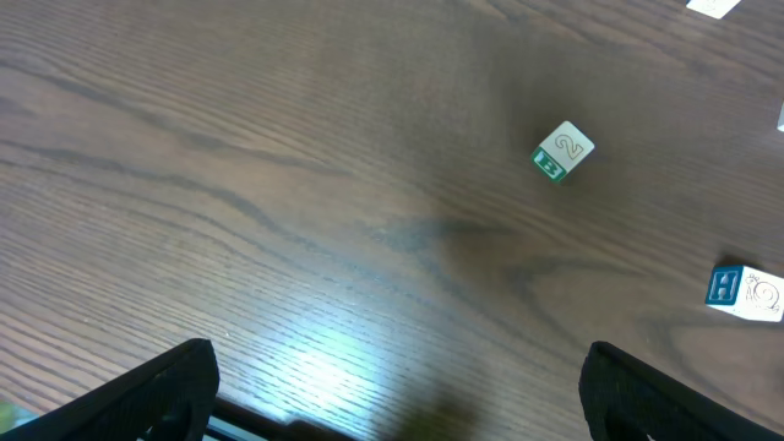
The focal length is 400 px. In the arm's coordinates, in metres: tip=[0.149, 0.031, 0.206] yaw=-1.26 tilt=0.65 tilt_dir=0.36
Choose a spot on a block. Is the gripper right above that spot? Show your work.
Block: at (744, 289)
Where the gripper would land: (404, 318)
Error right in the image ≈ 0.233 m
Error up in the image ≈ 0.022 m
Image right, in the arm's axes = (cos(yaw), sin(yaw)) = (cos(-1.26), sin(-1.26)) = (0.306, -0.952)
Image up, in the arm's axes = (-sin(yaw), cos(yaw)) = (0.952, 0.306)
Move = error right · image right + error up · image up = 0.233 · (0.306, -0.952) + 0.022 · (0.952, 0.306) = (0.092, -0.215) m
Goal = tip + move = (0.149, 0.031) + (0.092, -0.215) = (0.241, -0.184) m
Distance to move = √(0.092² + (-0.215)²) = 0.234 m
Lined up (within 0.02 m)? 0.234 ≥ 0.02, so no
